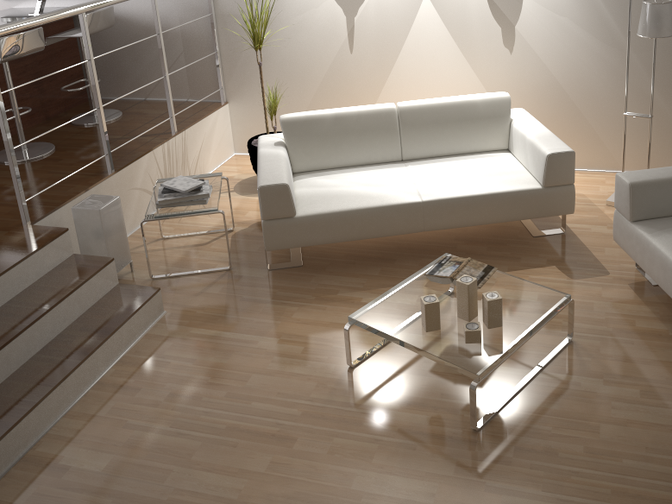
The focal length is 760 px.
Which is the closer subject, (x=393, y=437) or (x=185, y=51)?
(x=393, y=437)

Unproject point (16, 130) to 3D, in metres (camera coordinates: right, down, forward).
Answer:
(-2.17, -0.83, 5.17)

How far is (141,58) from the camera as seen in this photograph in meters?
6.12

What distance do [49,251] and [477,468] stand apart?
236 cm

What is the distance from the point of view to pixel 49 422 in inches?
132

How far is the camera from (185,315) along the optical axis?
4.06 meters

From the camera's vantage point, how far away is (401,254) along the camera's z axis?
4.45 m

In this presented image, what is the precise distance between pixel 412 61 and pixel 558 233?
1.72 meters

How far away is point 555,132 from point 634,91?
0.60 m

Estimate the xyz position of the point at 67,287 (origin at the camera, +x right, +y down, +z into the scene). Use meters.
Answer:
(-1.30, 0.16, 3.80)

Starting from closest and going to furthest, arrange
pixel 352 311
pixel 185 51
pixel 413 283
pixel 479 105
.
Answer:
pixel 413 283
pixel 352 311
pixel 479 105
pixel 185 51

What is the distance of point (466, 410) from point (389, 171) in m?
1.75

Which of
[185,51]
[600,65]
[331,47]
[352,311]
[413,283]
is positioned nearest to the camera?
[413,283]

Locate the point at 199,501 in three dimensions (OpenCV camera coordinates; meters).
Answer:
(-0.49, 0.88, 2.92)

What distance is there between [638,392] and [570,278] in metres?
0.95

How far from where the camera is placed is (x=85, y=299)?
388 centimetres

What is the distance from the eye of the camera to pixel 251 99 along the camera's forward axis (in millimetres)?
5958

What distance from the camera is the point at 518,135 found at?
4.53 meters

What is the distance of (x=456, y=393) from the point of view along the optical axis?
10.9 ft

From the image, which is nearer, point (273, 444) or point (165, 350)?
point (273, 444)

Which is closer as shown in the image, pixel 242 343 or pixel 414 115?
pixel 242 343

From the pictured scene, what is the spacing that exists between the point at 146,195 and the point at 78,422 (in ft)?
6.77

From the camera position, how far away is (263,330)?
3867 millimetres
